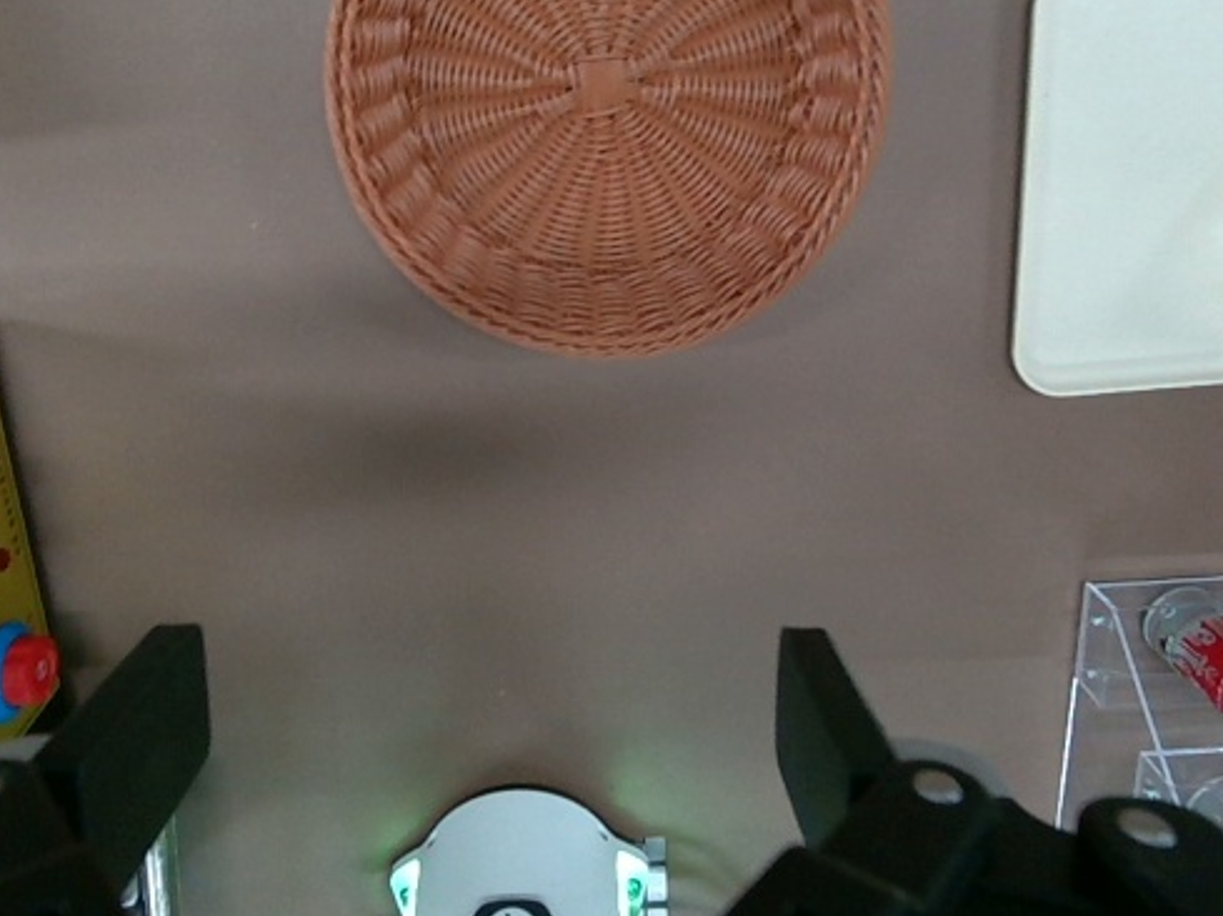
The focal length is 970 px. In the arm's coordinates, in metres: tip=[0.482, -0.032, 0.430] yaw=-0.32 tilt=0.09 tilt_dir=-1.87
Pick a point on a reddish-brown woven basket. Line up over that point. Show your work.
Reddish-brown woven basket: pixel (608, 63)
Spot straight below the gripper: (544, 235)
Error right in the picture: about 0.038 m
Error up in the picture: about 0.097 m
Picture right, in the arm's axes = (cos(yaw), sin(yaw)) = (cos(-0.32), sin(-0.32)) = (0.949, -0.315)
Picture up, in the arm's axes = (-sin(yaw), cos(yaw)) = (0.315, 0.949)
Move = error right * picture right + error up * picture up = 0.038 * (0.949, -0.315) + 0.097 * (0.315, 0.949) = (0.067, 0.080) m
Goal = tip + move = (0.482, -0.032) + (0.067, 0.080) = (0.549, 0.048) m
Distance to move = sqrt(0.067^2 + 0.080^2) = 0.104 m
Lined up before the move (within 0.02 m)? 0.104 >= 0.02, so no
